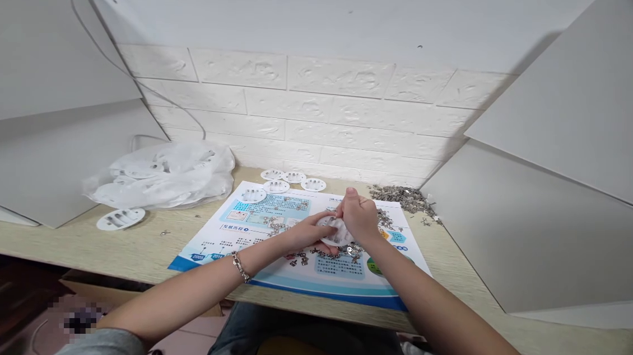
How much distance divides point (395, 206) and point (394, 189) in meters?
0.103

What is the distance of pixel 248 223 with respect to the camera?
14.14 inches

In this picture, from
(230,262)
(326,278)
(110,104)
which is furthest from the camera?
(110,104)

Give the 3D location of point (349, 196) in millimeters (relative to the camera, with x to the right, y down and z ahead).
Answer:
(51, 42, 290)

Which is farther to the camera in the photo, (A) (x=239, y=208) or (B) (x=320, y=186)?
(B) (x=320, y=186)

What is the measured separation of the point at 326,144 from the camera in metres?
0.481

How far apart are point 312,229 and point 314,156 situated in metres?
0.301

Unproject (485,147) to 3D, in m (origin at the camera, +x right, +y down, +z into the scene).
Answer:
(0.328, -0.075, 0.381)

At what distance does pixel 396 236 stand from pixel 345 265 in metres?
0.146

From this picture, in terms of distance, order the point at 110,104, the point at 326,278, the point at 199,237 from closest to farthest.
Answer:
1. the point at 326,278
2. the point at 199,237
3. the point at 110,104

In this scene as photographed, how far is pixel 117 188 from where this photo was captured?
0.327 meters

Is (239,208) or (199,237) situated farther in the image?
(239,208)

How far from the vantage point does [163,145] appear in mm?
438

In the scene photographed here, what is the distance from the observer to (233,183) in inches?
18.55

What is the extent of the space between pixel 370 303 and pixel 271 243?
0.611 ft

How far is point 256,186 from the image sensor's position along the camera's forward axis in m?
0.461

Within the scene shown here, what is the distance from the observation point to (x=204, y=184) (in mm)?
358

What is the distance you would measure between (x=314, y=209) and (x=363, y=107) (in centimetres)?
31.7

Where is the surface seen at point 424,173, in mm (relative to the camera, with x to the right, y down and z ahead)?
(301, -14, 532)

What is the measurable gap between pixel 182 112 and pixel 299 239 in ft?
1.690

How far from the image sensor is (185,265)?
0.880 ft

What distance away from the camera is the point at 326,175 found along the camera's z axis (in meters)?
0.559

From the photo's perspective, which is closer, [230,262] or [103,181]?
[230,262]
